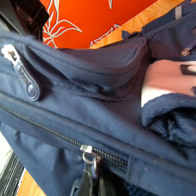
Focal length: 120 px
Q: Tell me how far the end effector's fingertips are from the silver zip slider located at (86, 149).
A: Roughly 0.027m.
